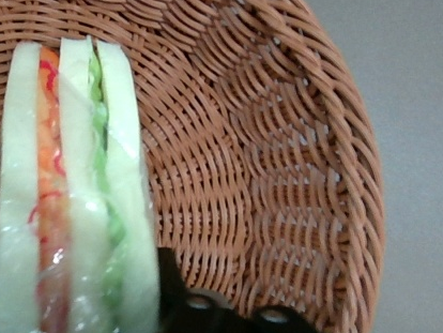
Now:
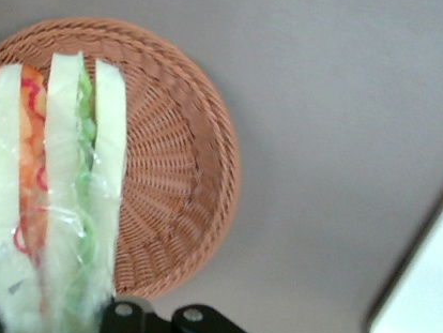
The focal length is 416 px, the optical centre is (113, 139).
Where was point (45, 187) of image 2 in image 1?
moved
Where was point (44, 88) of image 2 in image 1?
moved
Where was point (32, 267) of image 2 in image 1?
moved
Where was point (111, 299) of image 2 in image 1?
on the gripper
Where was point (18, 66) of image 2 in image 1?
moved
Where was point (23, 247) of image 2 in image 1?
moved
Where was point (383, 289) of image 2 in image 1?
out of view
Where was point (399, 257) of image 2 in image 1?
out of view
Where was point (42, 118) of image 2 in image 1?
moved
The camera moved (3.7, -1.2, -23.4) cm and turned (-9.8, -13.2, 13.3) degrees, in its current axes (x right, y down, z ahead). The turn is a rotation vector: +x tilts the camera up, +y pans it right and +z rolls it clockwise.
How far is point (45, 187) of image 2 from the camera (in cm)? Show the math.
Same point in image 1: it moved, so can't triangulate
Depth by eye ≈ 13.7 cm
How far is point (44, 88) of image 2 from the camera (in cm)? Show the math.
Same point in image 1: it moved, so can't triangulate
Depth by eye ≈ 16.2 cm
